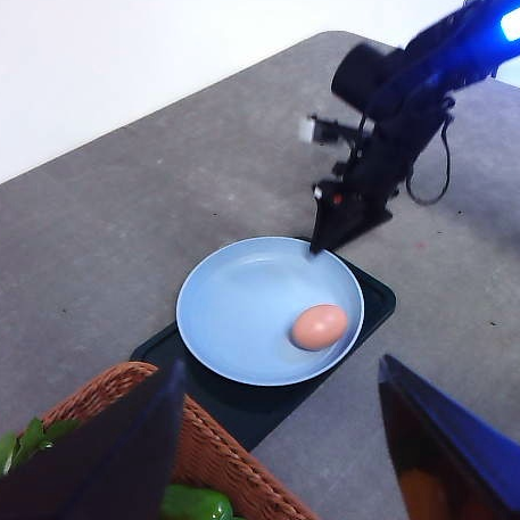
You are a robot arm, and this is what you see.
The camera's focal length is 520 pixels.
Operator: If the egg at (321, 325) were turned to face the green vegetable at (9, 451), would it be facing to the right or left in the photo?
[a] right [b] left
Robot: [b]
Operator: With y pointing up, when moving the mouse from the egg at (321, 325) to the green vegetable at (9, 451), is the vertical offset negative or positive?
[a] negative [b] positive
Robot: [a]
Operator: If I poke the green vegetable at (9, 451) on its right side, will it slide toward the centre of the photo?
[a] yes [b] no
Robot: [b]
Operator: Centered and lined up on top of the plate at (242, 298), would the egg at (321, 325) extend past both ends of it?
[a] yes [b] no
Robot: [b]
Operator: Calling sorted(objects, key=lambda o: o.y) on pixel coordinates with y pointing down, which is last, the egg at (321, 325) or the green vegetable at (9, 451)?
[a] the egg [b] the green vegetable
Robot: [b]
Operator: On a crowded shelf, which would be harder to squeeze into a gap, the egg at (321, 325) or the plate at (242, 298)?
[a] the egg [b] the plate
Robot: [b]
